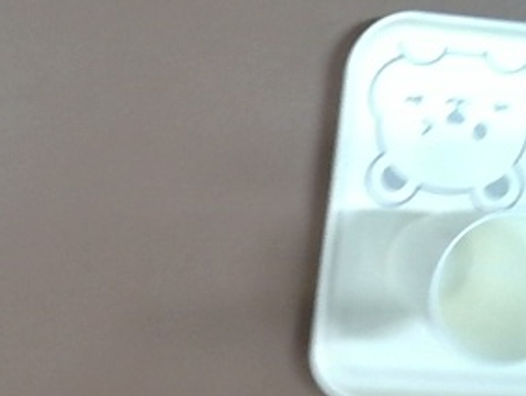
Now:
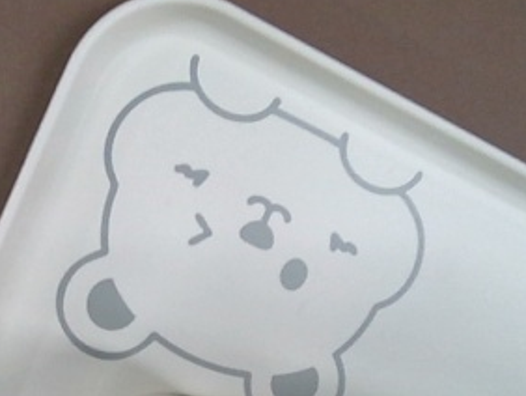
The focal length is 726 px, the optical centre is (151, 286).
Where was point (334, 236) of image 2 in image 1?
[495, 104]
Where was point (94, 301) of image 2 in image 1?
[384, 179]
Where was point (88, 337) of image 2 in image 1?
[386, 198]
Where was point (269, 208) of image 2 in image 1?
[457, 102]
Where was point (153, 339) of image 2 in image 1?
[418, 188]
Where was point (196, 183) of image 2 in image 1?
[418, 103]
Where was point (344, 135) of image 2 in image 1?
[484, 52]
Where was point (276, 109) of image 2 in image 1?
[447, 51]
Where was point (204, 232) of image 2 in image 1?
[428, 126]
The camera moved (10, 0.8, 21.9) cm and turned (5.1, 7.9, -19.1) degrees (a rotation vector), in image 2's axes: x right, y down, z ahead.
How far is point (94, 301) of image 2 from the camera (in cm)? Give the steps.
In image 1: (384, 179)
Lens distortion: small
With the camera's turn undone = (384, 179) rotated by (-5.1, -7.9, 19.1) degrees = (289, 308)
Shift in x = 289 - 94 = 195 px
Pixels from centre = 289 - 151 = 138 px
Depth = (focal length * move right - pixels from centre * move ahead) / shift = (726 * 10 - 138 * 21.9) / 195 = (7260 - 3022.2) / 195 = 4237.8 / 195 = 21.7 cm
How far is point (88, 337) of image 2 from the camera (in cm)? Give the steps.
In image 1: (386, 198)
Lens distortion: small
With the camera's turn undone = (386, 198) rotated by (-5.1, -7.9, 19.1) degrees = (285, 326)
Shift in x = 285 - 88 = 197 px
Pixels from centre = 285 - 151 = 134 px
Depth = (focal length * move right - pixels from centre * move ahead) / shift = (726 * 10 - 134 * 21.9) / 197 = (7260 - 2934.6) / 197 = 4325.4 / 197 = 22.0 cm
